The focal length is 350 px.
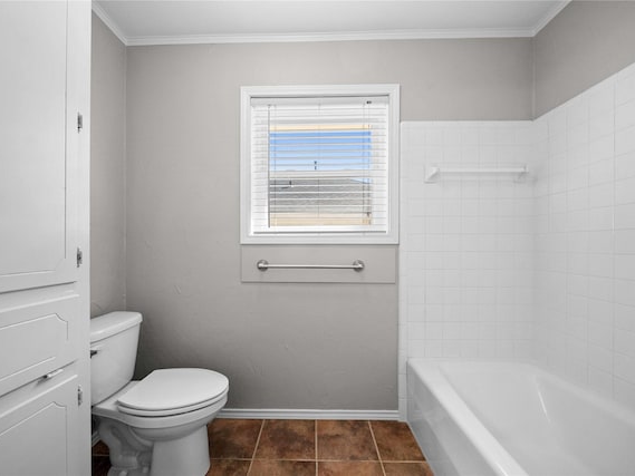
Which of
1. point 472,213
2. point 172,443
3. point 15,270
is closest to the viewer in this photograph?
point 15,270

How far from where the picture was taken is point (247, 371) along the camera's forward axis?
203 cm

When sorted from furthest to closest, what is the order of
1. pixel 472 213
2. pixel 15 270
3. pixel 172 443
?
pixel 472 213 → pixel 172 443 → pixel 15 270

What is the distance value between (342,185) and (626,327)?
56.9 inches

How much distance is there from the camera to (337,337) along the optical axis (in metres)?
2.03

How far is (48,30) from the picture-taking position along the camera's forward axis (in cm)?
106

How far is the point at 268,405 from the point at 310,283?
759 millimetres

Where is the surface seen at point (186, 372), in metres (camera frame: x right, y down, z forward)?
(-0.66, 0.68, 1.75)

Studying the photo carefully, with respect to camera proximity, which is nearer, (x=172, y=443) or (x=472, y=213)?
(x=172, y=443)

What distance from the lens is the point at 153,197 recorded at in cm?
203

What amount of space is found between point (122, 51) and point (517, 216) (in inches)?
97.3

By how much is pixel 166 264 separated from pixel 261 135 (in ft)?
3.12

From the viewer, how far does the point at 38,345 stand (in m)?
1.04

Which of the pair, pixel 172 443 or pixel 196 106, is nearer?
pixel 172 443

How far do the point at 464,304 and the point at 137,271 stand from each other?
6.28 feet

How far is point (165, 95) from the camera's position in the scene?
6.67 feet

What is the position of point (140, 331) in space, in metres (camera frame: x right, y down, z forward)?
(-1.05, 0.56, 2.05)

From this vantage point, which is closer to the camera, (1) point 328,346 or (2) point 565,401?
(2) point 565,401

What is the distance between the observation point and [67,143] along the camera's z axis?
3.73 ft

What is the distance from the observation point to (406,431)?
190 centimetres

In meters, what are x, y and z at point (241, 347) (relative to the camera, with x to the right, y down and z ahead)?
(-0.45, 0.64, 2.03)

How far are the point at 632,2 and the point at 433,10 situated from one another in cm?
81

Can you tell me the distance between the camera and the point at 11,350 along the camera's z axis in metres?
0.95
